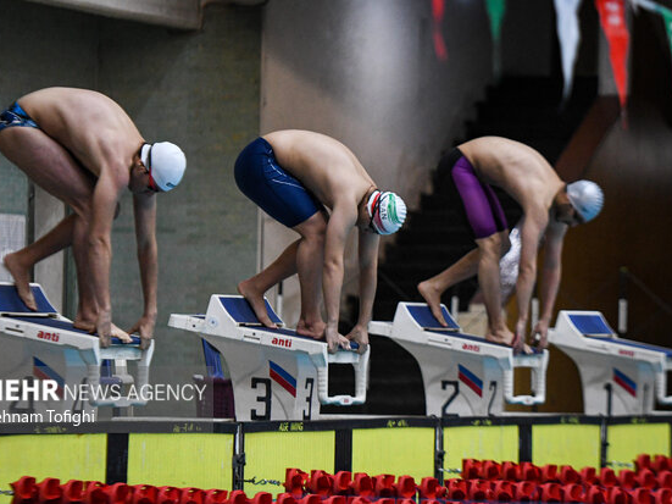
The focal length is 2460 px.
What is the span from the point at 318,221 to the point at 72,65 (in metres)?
7.72

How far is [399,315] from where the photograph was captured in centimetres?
1453

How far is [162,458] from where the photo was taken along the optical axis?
9.59 metres

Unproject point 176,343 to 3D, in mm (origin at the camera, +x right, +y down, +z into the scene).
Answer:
(-1272, 728, 19539)

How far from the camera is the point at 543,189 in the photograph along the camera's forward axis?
15.1 meters

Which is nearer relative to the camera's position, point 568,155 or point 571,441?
point 571,441

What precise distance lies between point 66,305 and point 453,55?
827cm

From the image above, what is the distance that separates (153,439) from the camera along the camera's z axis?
9519 millimetres

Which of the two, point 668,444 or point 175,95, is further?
point 175,95

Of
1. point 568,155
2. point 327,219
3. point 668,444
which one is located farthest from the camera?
point 568,155

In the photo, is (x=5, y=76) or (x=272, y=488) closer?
(x=272, y=488)

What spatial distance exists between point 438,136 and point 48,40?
687 cm

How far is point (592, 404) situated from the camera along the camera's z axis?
16683 mm

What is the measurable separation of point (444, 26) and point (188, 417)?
55.0 ft

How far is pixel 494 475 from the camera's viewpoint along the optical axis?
38.4 ft

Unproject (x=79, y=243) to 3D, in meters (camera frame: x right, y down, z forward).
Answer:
(-1.18, -0.04, 11.27)

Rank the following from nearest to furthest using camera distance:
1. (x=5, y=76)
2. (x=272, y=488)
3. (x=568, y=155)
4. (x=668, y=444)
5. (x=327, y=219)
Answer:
(x=272, y=488) → (x=327, y=219) → (x=668, y=444) → (x=5, y=76) → (x=568, y=155)

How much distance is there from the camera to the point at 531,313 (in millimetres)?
20714

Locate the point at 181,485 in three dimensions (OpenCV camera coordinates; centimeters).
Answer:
(-61, 91, 963)

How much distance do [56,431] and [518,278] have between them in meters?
6.46

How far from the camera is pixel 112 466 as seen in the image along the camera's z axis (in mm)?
9339

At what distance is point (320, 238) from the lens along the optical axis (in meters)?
12.5

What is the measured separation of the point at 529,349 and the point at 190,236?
5.58 m
